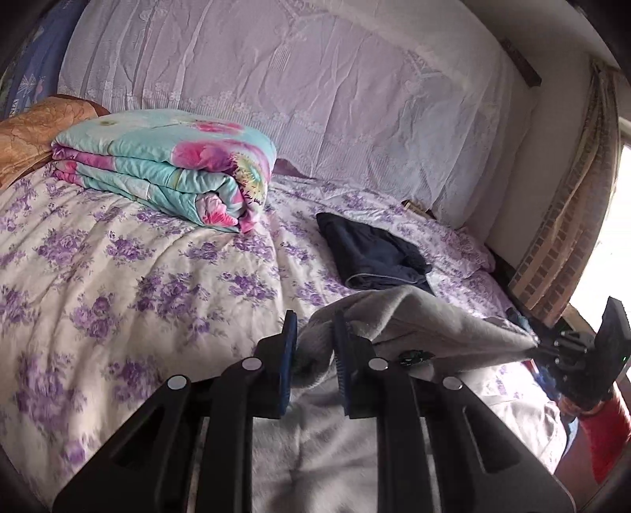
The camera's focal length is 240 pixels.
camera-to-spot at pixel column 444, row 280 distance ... 65.8 cm
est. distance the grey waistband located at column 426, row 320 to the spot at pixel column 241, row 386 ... 11.7 cm
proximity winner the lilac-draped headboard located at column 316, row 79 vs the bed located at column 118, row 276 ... The bed
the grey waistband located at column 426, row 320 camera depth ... 13.7 cm
